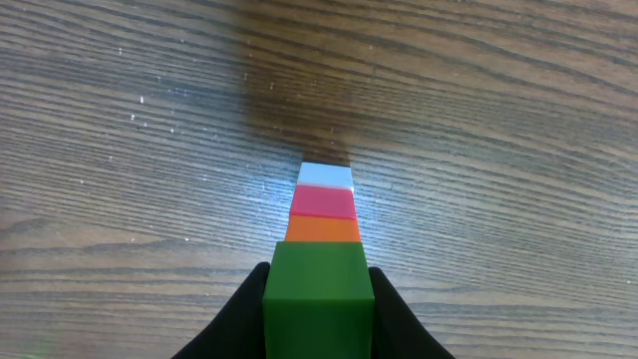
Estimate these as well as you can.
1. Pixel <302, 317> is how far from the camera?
It's 7.3 cm away.
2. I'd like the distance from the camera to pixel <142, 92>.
Depth: 15.9 cm.
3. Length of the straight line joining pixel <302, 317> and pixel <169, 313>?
I get 17.6 cm.
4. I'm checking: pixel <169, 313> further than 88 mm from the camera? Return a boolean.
true
